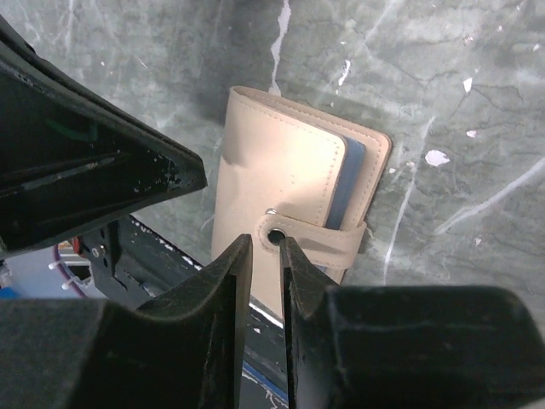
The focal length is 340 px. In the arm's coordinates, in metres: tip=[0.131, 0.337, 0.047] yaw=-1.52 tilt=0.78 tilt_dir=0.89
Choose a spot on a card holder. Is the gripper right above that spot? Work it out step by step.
Card holder: at (286, 149)
Going straight down, the gripper lands at: (281, 234)
Offset right in the picture ≈ -0.002 m
Offset up in the picture ≈ 0.038 m
Picture right, in the arm's axes = (cos(yaw), sin(yaw)) = (cos(-1.52), sin(-1.52)) = (0.051, -0.999)
Picture up, in the arm's axes = (-sin(yaw), cos(yaw)) = (0.999, 0.051)
Move = offset right · picture right + offset up · picture up = -0.002 · (0.051, -0.999) + 0.038 · (0.999, 0.051) = (0.038, 0.004) m
New position = tip + move = (0.131, 0.337) + (0.038, 0.004) = (0.169, 0.341) m
Distance to move = √(0.038² + 0.004²) = 0.038 m
Lined up (within 0.02 m)? 0.038 ≥ 0.02, so no
